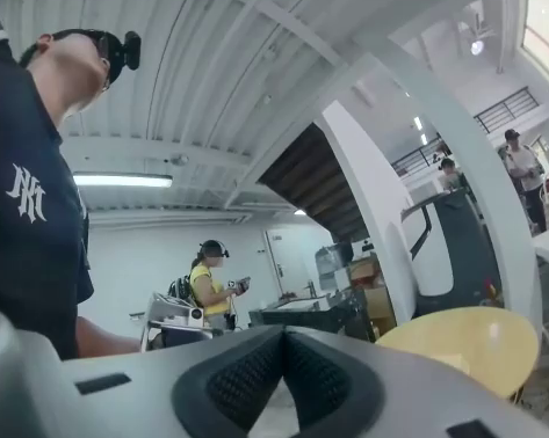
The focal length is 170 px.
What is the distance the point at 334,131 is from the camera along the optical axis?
5.176 feet

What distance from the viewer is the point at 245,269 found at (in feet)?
10.989

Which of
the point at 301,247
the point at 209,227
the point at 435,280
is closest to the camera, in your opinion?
the point at 435,280

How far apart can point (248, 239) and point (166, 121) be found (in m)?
2.644

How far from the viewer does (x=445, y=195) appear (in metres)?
0.979

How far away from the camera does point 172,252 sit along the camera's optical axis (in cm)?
277.6

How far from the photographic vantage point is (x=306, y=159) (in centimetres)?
234.6

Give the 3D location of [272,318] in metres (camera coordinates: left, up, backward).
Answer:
(0.024, -0.770, -1.236)

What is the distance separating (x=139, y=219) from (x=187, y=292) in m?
1.980

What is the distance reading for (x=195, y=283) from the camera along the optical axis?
128.0 centimetres

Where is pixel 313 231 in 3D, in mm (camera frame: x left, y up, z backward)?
(-1114, -335, -4875)

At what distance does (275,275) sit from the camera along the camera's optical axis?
3.631 meters

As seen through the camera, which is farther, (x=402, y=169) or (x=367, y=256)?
(x=402, y=169)

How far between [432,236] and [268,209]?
2852 mm

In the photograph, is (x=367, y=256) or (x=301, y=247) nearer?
(x=367, y=256)

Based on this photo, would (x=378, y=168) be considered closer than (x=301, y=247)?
Yes

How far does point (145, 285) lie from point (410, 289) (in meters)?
3.446

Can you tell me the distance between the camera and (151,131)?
1.550 m

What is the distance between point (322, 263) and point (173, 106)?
104.08 inches

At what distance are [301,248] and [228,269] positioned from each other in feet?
6.500

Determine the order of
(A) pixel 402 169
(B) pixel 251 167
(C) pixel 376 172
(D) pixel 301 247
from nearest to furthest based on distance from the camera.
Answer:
1. (C) pixel 376 172
2. (B) pixel 251 167
3. (D) pixel 301 247
4. (A) pixel 402 169

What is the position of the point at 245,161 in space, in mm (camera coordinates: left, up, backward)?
(388, 772, -2326)

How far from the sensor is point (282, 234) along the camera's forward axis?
423.0 cm
